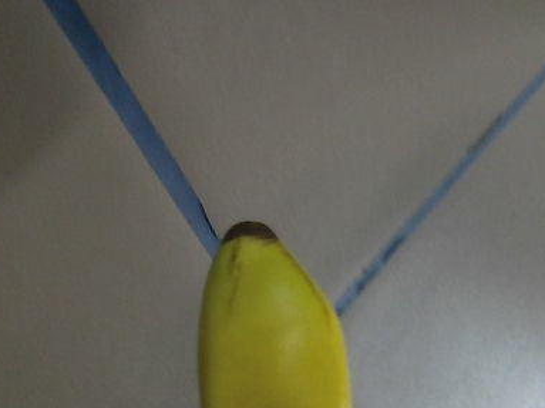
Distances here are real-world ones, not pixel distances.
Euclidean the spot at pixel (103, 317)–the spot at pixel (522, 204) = 29 cm.
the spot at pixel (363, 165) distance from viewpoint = 34 cm.
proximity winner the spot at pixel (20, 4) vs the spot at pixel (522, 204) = The spot at pixel (20, 4).
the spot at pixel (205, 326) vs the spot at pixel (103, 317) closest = The spot at pixel (205, 326).
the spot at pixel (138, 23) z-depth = 24 cm.
